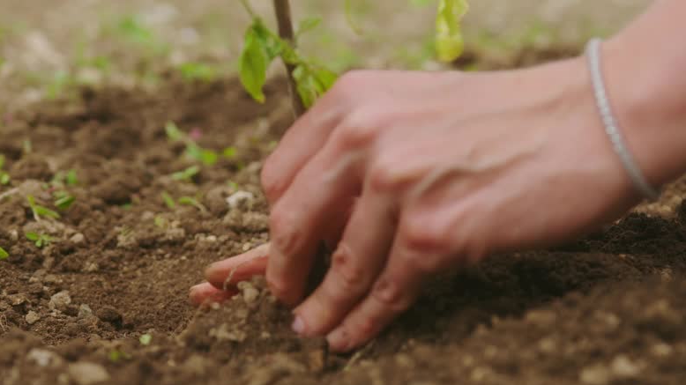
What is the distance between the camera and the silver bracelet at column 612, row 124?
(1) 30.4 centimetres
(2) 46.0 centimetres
(2)

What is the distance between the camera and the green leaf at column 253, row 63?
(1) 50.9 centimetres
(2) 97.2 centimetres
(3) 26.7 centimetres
(1)

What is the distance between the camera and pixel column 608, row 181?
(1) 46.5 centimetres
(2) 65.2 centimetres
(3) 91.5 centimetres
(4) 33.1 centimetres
(1)

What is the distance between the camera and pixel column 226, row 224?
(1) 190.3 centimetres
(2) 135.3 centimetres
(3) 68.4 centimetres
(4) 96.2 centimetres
(3)

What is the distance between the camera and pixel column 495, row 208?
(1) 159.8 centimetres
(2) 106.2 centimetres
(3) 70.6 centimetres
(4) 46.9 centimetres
(4)

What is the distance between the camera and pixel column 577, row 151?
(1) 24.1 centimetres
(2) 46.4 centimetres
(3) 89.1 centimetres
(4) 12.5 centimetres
(2)

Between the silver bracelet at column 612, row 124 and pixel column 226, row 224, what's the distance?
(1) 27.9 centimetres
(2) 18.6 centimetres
(1)

